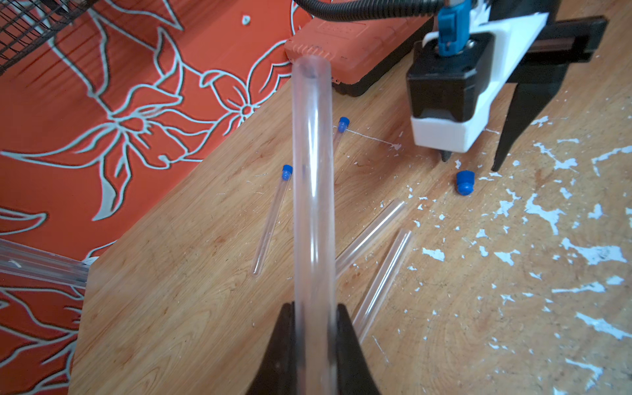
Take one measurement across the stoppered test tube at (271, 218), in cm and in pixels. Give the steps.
Physical size ≈ 15.9 cm
Edges: (254, 276), (288, 164)
Apparent size = √((288 − 254)² + (276 − 164)²) = 117 px
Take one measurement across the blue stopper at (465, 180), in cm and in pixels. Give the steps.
Physical size ≈ 2.4 cm
Edges: (465, 170), (465, 195)
Apparent size = 195 − 170 = 25 px
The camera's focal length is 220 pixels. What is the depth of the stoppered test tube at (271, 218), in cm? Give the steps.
Distance from the camera = focal length × physical size / apparent size = 220 × 15.9 / 117 = 29.9 cm
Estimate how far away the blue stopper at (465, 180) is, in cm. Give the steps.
Distance from the camera = focal length × physical size / apparent size = 220 × 2.4 / 25 = 21.1 cm
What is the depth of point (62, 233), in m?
0.453
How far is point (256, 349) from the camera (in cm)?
23.6
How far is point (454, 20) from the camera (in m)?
0.099
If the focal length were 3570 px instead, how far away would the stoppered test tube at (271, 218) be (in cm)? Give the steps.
Distance from the camera = focal length × physical size / apparent size = 3570 × 15.9 / 117 = 485.2 cm
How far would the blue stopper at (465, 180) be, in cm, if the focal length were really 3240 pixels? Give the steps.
Distance from the camera = focal length × physical size / apparent size = 3240 × 2.4 / 25 = 311.0 cm
